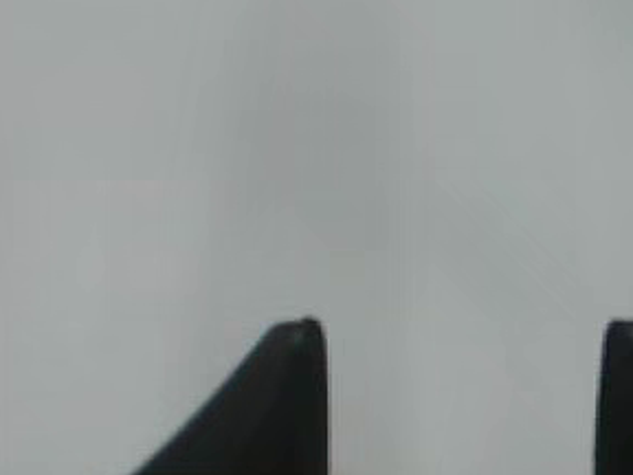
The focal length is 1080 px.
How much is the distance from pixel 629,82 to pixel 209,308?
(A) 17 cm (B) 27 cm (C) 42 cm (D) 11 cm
(A)
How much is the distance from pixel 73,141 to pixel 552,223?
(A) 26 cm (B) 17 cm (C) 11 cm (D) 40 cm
(B)
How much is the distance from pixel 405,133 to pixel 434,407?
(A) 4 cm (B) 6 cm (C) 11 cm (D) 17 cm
(C)
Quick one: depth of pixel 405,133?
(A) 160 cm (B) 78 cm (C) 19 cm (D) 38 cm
(D)
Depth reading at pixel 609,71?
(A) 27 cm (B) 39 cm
(B)
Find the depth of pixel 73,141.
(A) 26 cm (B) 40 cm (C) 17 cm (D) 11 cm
(B)
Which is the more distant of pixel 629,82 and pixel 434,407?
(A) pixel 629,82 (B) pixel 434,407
(A)
